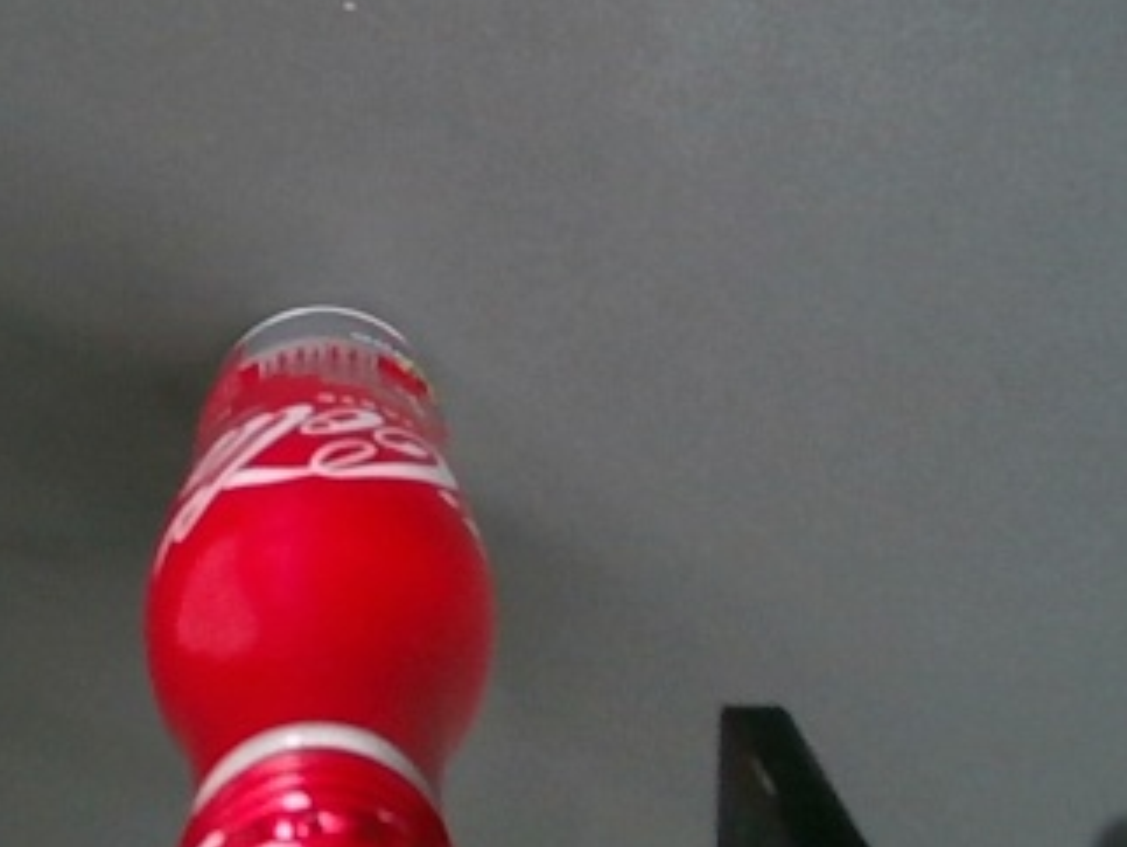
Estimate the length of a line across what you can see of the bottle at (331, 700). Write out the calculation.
Physical size ≈ 4.0 cm
Endpoints: (159, 700), (477, 700)
Size in the image = 477 - 159 = 318 px
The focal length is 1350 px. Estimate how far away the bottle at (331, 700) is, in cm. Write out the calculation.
Depth = focal length × physical size / size in the image = 1350 × 4.0 / 318 = 17.0 cm
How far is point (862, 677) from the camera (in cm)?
31.7
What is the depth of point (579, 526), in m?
0.307
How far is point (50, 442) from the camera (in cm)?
29.5
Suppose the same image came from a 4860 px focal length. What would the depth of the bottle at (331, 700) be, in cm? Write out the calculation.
Depth = focal length × physical size / size in the image = 4860 × 4.0 / 318 = 61.1 cm
